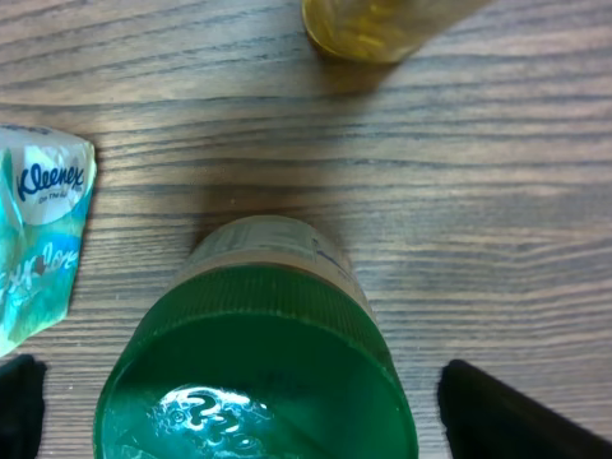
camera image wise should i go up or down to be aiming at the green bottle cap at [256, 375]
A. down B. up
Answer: B.
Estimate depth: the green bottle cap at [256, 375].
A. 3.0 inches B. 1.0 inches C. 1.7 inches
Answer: A.
